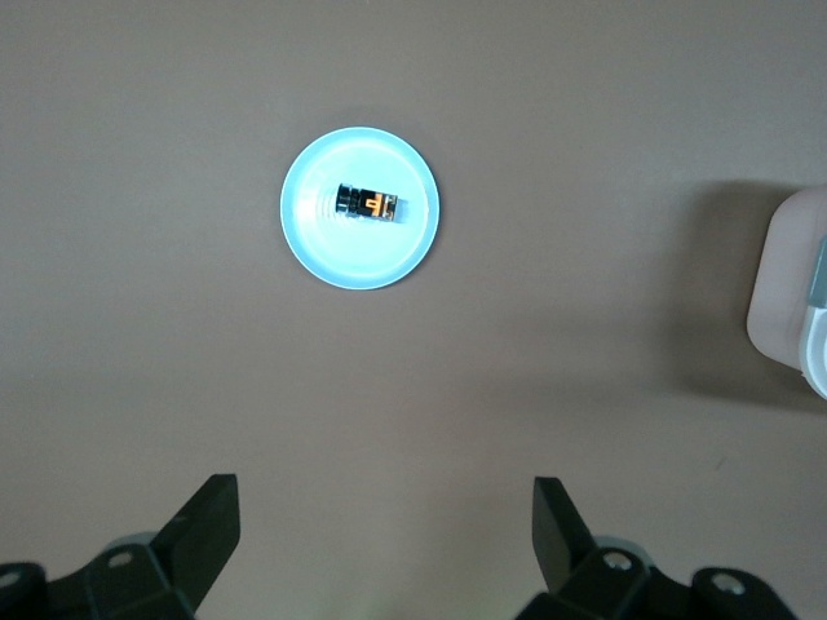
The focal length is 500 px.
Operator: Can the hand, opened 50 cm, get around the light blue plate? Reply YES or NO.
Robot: YES
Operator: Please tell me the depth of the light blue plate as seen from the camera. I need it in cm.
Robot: 59.8
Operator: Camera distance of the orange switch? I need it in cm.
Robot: 55.5
